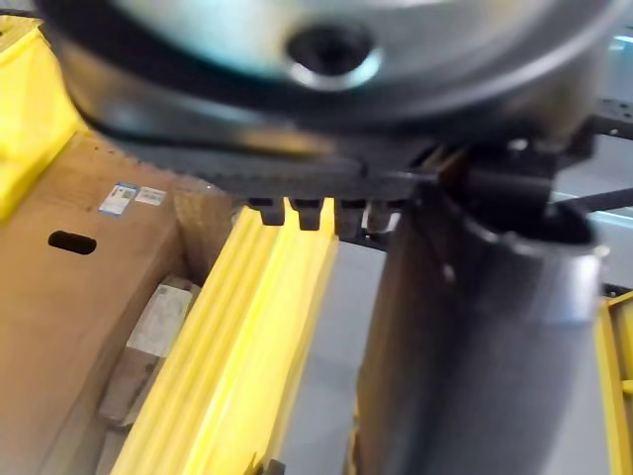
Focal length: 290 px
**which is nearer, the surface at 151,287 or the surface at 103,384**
the surface at 103,384

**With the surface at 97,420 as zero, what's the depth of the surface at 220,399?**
-16.6cm

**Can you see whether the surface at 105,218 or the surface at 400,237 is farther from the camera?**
the surface at 105,218

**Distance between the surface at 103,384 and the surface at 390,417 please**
45.6cm

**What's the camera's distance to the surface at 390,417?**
6.2cm

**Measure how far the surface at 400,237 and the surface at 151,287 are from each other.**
46.6cm

